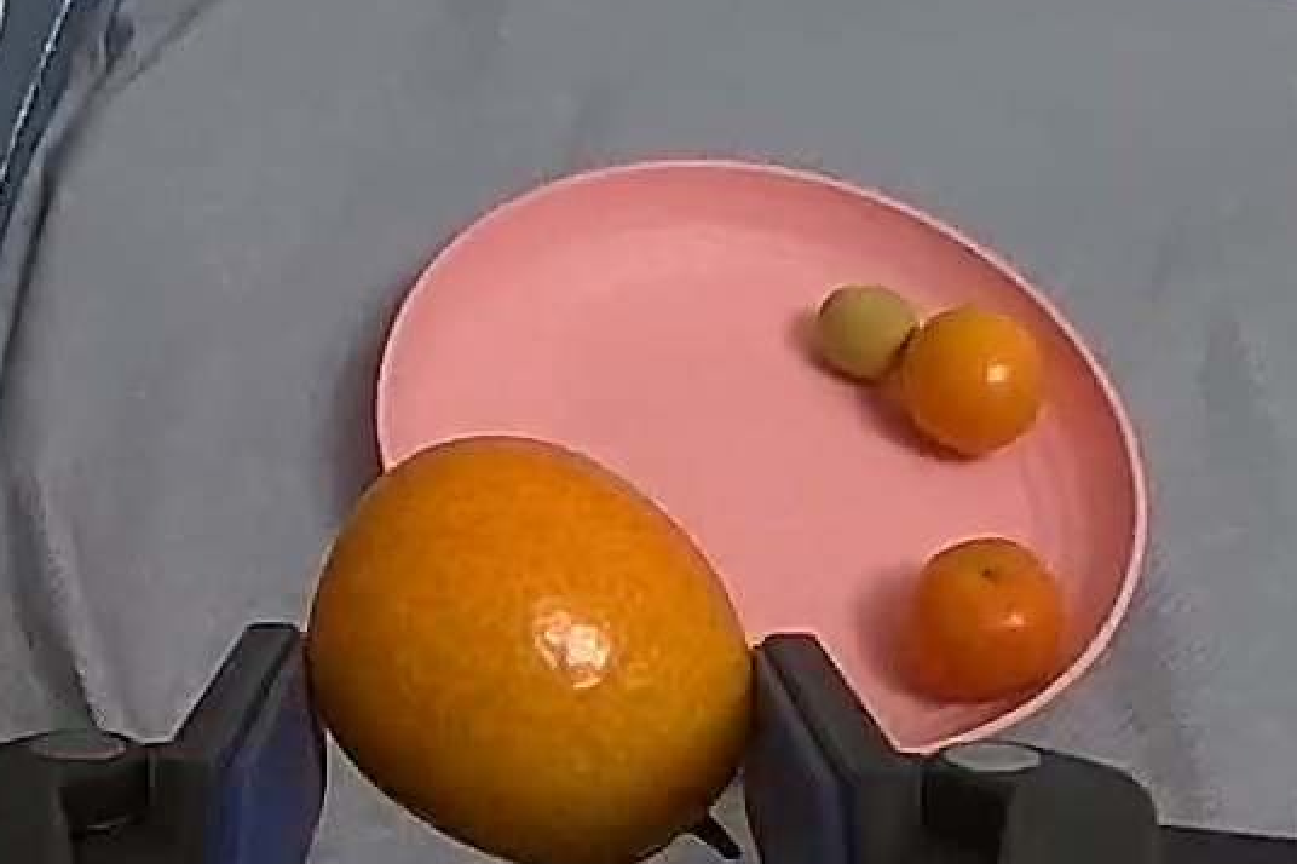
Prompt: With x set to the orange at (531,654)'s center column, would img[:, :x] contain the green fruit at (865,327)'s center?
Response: no

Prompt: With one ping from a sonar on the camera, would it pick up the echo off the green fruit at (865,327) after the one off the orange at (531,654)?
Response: yes

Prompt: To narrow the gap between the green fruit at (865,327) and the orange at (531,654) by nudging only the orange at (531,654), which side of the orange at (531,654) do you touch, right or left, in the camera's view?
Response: left

